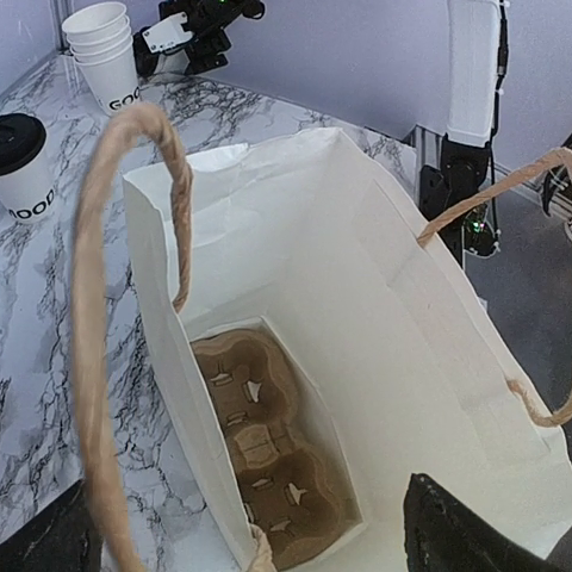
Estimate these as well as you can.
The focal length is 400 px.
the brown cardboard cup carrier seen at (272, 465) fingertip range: 25.1 centimeters
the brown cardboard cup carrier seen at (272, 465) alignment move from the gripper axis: right 1.8 centimeters and down 18.2 centimeters
